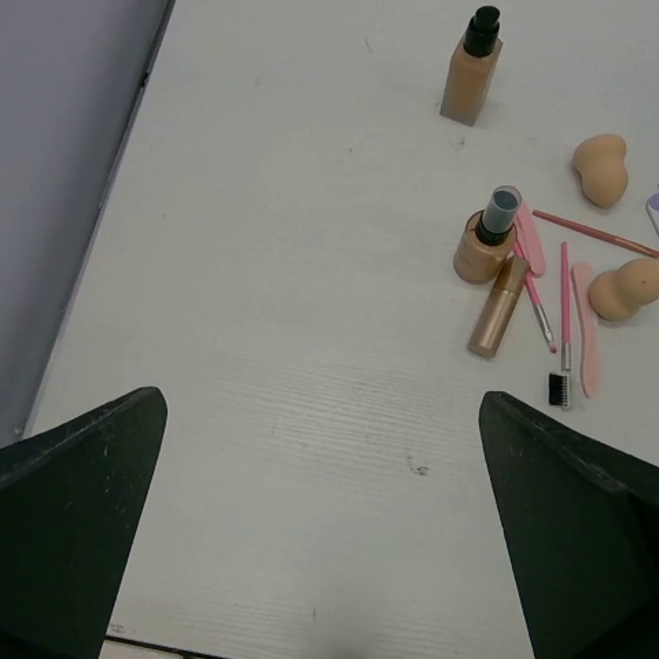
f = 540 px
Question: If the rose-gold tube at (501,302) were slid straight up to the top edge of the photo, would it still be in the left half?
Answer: no

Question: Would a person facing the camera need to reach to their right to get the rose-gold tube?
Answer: no

